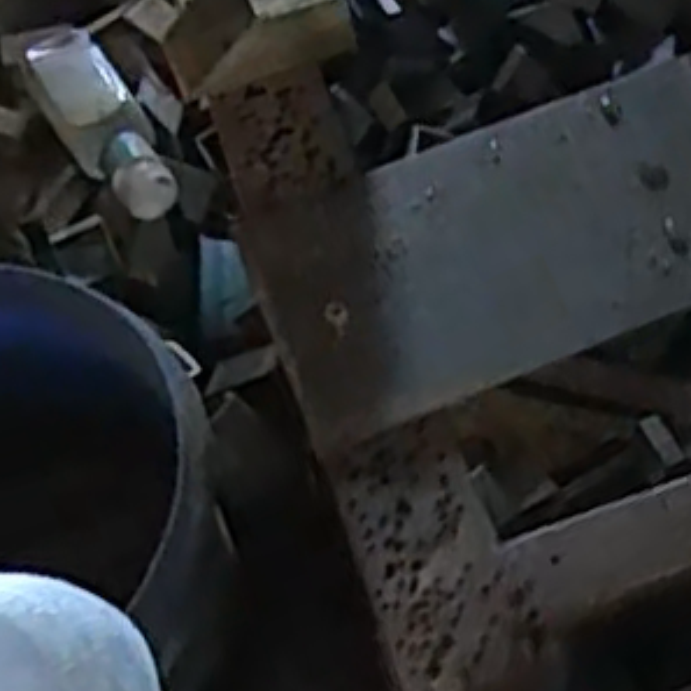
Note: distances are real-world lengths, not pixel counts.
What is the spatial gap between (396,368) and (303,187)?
91mm

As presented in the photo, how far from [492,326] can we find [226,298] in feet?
1.617

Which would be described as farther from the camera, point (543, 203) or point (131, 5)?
point (131, 5)

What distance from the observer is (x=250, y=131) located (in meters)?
0.566

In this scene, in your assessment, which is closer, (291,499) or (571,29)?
(291,499)

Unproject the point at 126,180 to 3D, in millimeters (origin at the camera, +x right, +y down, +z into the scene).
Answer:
(-156, -119, 976)

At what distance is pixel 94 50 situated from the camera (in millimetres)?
1025

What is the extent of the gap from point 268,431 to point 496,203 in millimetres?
405

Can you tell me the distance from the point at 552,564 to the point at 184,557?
0.965 ft

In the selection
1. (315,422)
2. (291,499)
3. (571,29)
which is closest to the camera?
(315,422)

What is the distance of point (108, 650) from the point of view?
17.99 inches

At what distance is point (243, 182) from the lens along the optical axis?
0.558m

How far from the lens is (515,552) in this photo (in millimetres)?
479

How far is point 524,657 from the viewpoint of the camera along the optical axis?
18.46 inches

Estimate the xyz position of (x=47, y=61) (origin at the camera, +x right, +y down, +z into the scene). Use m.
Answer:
(-0.227, -0.218, 1.038)

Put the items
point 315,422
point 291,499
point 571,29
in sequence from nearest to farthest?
1. point 315,422
2. point 291,499
3. point 571,29

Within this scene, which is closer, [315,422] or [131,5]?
[315,422]

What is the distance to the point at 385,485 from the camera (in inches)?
19.59

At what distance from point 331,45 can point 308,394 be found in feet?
0.496

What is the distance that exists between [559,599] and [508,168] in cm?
17.2

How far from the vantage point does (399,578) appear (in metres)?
0.482

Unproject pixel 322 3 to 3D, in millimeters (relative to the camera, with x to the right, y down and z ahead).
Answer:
(-10, -140, 544)

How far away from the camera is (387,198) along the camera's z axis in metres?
0.536
